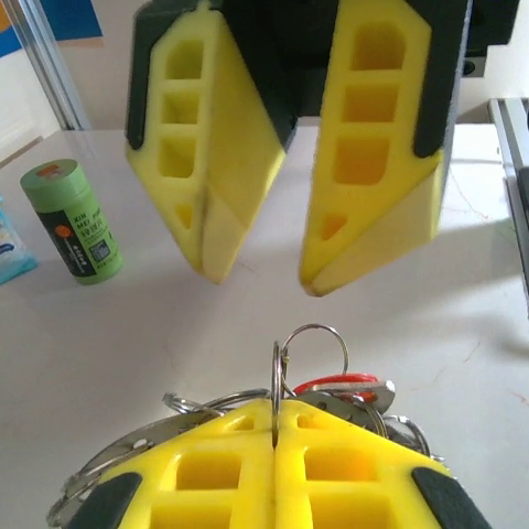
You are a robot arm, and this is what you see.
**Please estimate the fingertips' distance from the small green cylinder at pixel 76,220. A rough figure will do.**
33 cm.

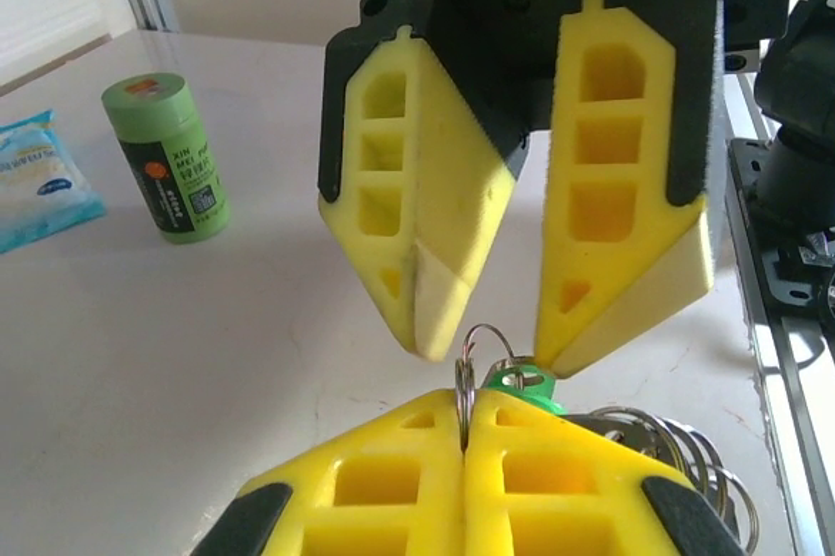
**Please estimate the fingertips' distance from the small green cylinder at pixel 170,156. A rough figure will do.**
32 cm.

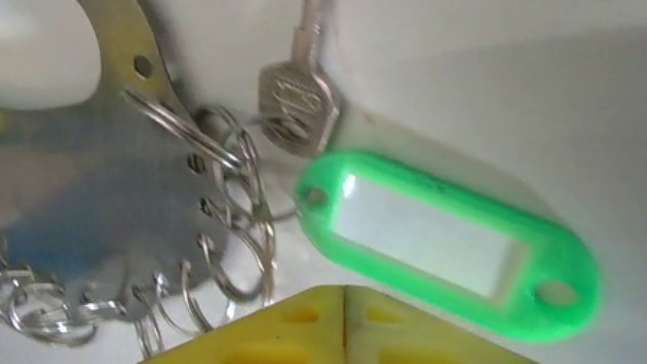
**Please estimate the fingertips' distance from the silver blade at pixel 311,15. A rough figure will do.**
5 cm.

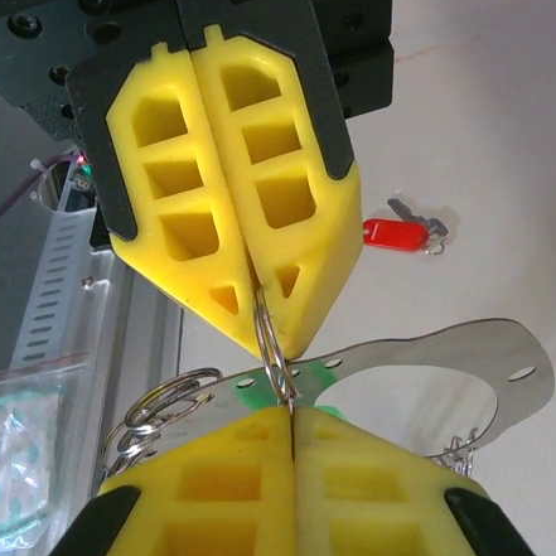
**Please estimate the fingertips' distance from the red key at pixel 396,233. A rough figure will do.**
26 cm.

